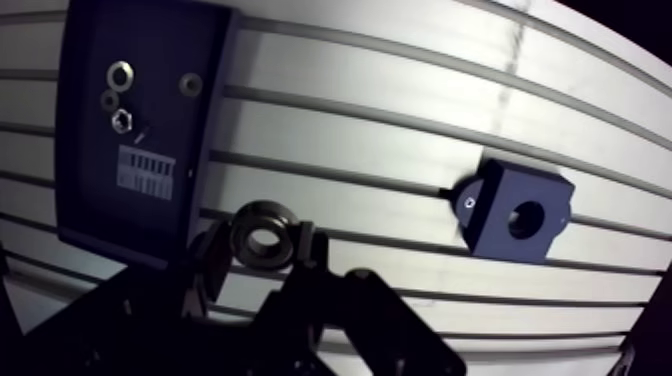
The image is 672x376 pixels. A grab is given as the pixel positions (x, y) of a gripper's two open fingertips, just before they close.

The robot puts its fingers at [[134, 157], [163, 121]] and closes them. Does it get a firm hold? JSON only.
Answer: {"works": false, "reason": "slips"}

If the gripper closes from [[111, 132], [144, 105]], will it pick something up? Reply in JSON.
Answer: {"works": true}

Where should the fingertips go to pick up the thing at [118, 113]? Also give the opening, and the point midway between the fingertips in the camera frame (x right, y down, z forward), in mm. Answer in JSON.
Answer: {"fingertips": [[119, 141], [146, 103]], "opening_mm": 39, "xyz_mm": [-149, -56, 254]}

